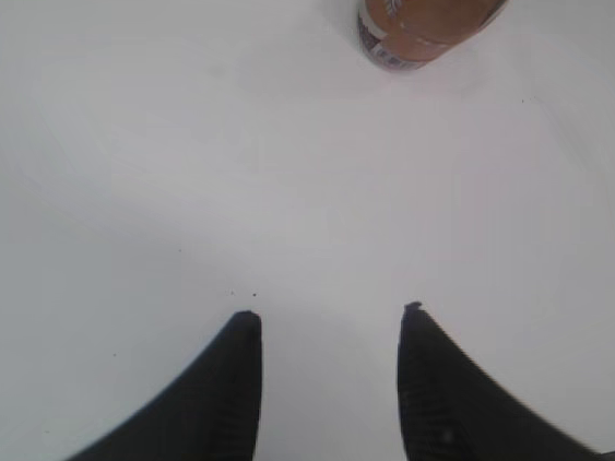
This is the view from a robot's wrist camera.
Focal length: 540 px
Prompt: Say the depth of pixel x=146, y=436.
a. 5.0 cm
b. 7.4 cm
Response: b. 7.4 cm

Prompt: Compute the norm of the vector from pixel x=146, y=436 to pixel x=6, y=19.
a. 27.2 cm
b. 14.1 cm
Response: a. 27.2 cm

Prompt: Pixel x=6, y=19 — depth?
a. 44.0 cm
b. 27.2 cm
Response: b. 27.2 cm

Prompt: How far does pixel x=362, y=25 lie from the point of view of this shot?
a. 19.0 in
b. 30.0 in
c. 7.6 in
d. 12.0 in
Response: d. 12.0 in

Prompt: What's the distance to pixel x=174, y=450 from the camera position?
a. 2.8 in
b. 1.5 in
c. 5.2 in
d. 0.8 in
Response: a. 2.8 in

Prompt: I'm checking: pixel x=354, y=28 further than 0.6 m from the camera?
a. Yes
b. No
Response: b. No

